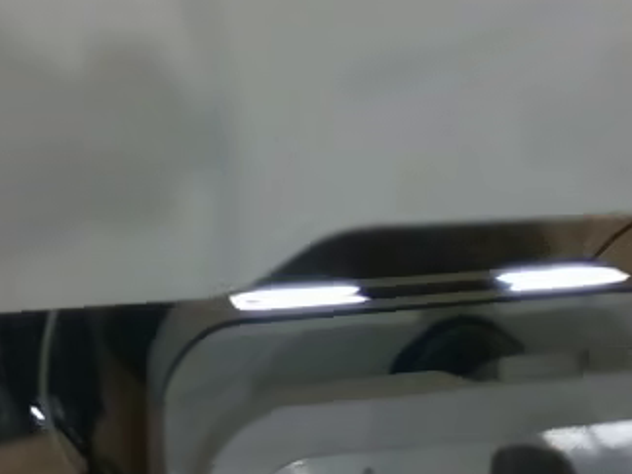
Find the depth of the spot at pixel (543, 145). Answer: 467 millimetres.
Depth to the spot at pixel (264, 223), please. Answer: 444 millimetres.
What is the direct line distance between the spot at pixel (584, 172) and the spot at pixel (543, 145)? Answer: 22 millimetres.
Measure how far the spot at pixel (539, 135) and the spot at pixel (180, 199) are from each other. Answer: 142 millimetres.
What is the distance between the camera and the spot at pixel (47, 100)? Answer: 413 millimetres.
